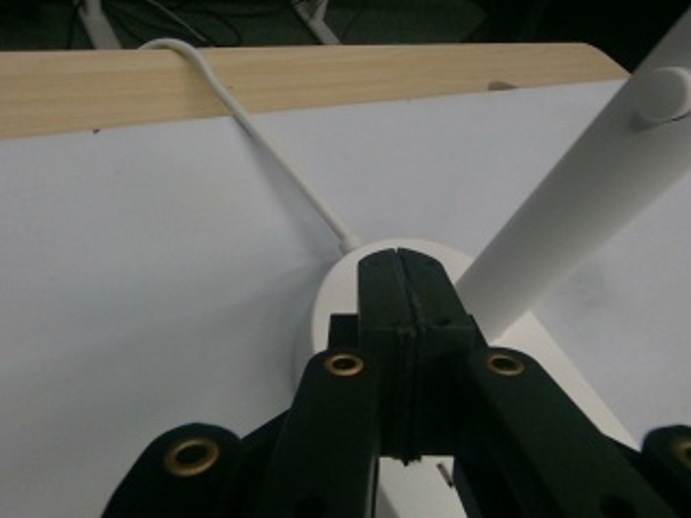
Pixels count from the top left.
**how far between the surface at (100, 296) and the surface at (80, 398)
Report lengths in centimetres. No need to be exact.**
Around 4 centimetres

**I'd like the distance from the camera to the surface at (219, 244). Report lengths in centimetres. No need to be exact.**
Around 21 centimetres

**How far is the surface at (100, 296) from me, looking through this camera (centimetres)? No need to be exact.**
Around 18 centimetres

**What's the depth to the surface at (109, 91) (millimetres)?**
Around 276 millimetres

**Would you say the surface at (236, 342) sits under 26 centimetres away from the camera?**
Yep

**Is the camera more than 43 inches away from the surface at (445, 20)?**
Yep

